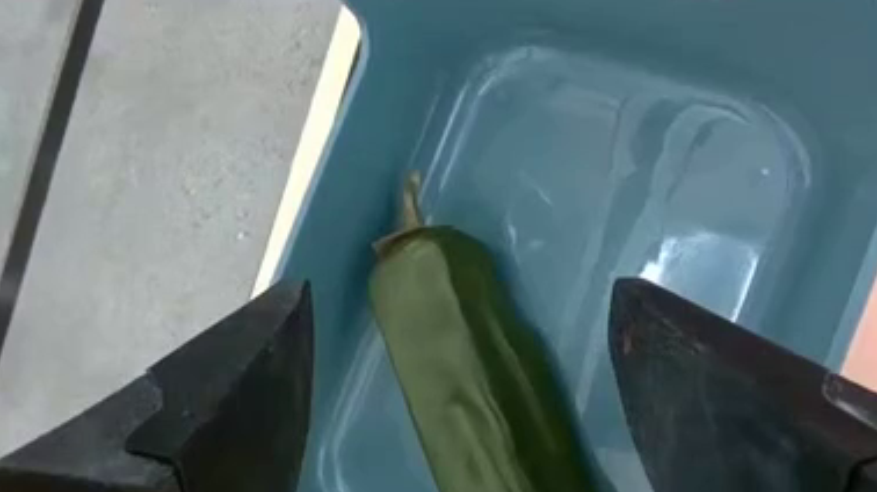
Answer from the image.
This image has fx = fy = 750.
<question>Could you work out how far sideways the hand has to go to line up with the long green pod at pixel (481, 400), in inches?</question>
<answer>0.6 inches right</answer>
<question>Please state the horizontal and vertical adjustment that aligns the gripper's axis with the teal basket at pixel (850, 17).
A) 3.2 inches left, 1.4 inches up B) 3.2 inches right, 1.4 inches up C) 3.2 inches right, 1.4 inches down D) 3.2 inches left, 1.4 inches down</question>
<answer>B) 3.2 inches right, 1.4 inches up</answer>
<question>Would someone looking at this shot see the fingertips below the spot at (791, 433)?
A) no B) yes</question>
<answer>A) no</answer>
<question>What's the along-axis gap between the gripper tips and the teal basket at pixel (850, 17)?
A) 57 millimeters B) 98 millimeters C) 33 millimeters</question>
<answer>A) 57 millimeters</answer>
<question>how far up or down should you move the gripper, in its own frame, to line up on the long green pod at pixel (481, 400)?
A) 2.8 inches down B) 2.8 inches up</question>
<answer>A) 2.8 inches down</answer>
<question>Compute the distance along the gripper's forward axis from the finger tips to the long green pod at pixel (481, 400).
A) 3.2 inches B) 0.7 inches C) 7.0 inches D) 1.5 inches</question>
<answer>A) 3.2 inches</answer>
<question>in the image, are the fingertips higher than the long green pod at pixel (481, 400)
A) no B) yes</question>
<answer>B) yes</answer>
